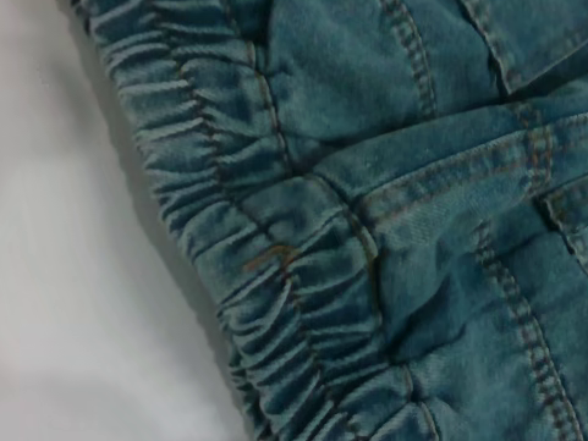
The real-world distance between the spot at pixel [483, 348] and the spot at pixel [16, 3] is approximately 174 mm.
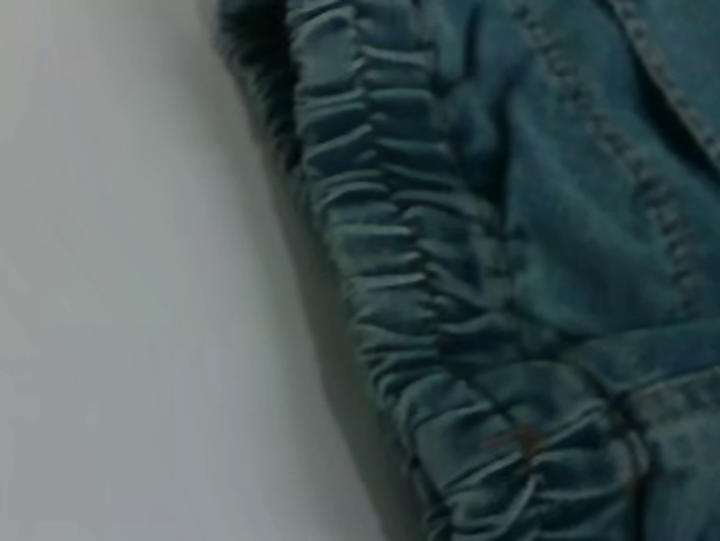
The real-world distance between the spot at pixel [144, 98] and the spot at pixel [127, 231] is approximately 35 mm.
